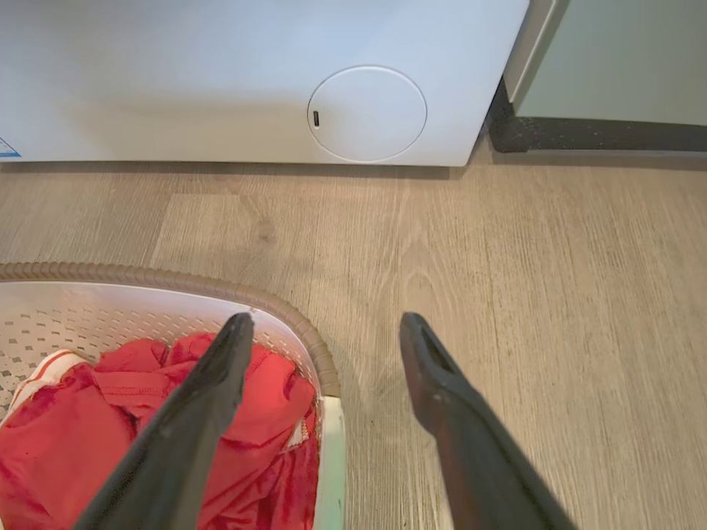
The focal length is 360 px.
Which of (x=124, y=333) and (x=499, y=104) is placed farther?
(x=499, y=104)

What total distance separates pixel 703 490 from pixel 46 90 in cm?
68.3

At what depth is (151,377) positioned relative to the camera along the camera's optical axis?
0.839 feet

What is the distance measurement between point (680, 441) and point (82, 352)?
530mm

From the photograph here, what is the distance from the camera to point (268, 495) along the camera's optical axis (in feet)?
0.84

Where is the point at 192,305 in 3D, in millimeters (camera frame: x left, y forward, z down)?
(109, 237, 28)

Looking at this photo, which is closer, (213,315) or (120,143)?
(213,315)

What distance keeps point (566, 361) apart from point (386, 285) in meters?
0.18

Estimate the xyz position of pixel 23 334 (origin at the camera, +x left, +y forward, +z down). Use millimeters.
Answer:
(265, 263, 56)

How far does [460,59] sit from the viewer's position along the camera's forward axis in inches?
11.57

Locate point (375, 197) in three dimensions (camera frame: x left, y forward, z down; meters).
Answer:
(-0.025, 0.431, -0.079)

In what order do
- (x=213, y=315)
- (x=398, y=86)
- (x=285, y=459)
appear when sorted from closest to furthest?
1. (x=213, y=315)
2. (x=285, y=459)
3. (x=398, y=86)

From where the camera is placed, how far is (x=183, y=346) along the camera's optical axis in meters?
0.27

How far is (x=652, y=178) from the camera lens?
1.487 feet

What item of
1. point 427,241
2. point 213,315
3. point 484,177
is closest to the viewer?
point 213,315

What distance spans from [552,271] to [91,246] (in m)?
0.51

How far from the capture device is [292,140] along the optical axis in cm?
37.4

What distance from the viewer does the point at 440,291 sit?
1.258 ft

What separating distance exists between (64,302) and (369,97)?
0.30 m

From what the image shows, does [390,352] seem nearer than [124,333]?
No

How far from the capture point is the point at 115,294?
23.5 centimetres

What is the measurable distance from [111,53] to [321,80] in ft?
0.58

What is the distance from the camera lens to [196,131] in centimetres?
36.4
